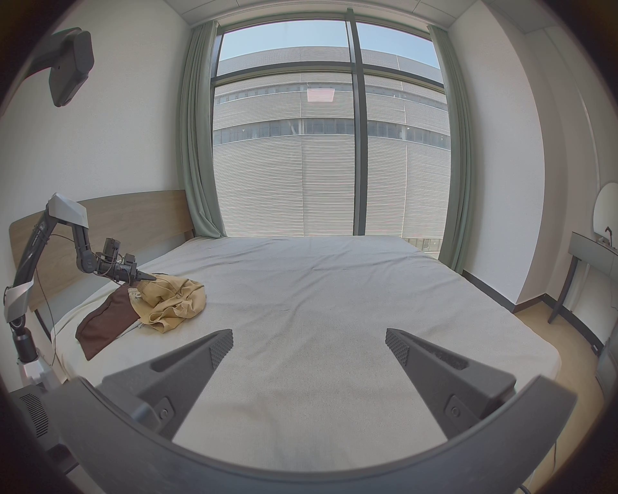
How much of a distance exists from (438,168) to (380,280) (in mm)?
1461

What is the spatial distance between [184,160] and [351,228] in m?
1.69

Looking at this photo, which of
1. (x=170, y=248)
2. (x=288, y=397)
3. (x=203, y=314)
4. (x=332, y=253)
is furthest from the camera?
(x=170, y=248)

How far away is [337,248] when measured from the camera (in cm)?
111.9

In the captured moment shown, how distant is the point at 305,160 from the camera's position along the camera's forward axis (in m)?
1.41

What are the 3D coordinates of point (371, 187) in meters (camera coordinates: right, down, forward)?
(0.565, -0.537, 1.378)

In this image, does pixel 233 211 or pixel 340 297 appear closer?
pixel 340 297

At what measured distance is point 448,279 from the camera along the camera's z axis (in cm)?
66.3

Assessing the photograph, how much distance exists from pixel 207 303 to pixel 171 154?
4.910 ft

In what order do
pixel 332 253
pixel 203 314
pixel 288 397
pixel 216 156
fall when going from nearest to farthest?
pixel 288 397 → pixel 203 314 → pixel 332 253 → pixel 216 156

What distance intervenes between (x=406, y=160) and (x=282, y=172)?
1149 mm

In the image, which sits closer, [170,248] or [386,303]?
[386,303]

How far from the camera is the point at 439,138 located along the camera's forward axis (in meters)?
1.20

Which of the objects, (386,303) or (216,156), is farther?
(216,156)

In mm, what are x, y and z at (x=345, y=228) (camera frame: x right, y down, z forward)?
(361, -190, 1606)

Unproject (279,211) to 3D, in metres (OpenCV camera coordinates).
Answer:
(-0.267, -0.339, 1.535)

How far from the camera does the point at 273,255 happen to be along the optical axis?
40.26 inches

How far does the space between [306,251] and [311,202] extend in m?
0.63

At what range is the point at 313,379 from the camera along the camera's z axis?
297 millimetres

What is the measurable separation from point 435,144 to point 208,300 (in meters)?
2.14

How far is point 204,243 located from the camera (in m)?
1.26

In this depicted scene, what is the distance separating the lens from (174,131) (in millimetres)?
1107

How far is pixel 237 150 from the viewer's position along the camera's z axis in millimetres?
1353
